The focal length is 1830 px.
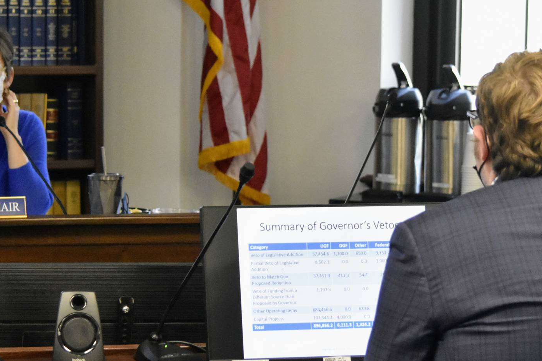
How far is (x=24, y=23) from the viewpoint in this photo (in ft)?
23.8

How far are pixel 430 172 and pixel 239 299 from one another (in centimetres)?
371

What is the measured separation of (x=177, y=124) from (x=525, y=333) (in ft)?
17.3

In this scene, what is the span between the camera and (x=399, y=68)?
272 inches

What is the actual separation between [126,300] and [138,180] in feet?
13.1

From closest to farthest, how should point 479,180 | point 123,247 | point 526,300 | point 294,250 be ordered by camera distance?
point 526,300 < point 294,250 < point 123,247 < point 479,180

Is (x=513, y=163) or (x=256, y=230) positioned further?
(x=256, y=230)

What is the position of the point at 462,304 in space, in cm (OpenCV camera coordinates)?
(24, 16, 231)

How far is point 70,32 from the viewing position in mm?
7350

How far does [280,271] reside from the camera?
3.38 metres

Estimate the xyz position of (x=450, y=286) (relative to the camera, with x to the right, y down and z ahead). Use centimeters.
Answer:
(23, 14, 233)

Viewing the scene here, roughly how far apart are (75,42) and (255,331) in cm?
419

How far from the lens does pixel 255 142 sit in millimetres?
7323

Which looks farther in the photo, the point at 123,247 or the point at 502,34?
the point at 502,34

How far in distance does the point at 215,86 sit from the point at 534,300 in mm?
4999

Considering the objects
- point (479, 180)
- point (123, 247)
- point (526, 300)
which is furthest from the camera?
point (479, 180)

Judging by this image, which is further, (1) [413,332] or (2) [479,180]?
(2) [479,180]

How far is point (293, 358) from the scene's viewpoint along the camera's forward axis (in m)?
3.32

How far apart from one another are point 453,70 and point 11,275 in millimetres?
3681

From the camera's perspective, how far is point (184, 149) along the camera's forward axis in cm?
755

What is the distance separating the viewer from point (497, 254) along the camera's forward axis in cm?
235

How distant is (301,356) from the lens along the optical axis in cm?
333

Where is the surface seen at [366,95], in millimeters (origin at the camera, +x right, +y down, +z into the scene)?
(382, -342, 7328)
